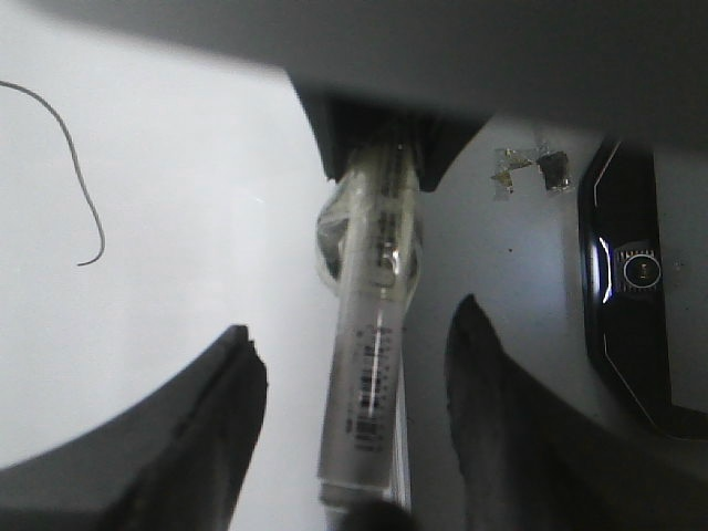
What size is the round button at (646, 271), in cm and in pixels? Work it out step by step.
True span ≈ 5.1 cm
Edges: (624, 271), (660, 271)
Span in the image = 660 - 624 = 36 px
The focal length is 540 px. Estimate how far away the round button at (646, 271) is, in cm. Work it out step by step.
Distance = focal length × true span / span in the image = 540 × 5.1 / 36 = 76.5 cm
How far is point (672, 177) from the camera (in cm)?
74.0
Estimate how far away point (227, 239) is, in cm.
32.8
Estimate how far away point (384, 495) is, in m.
0.10
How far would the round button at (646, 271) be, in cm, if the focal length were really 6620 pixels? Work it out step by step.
Distance = focal length × true span / span in the image = 6620 × 5.1 / 36 = 937.8 cm
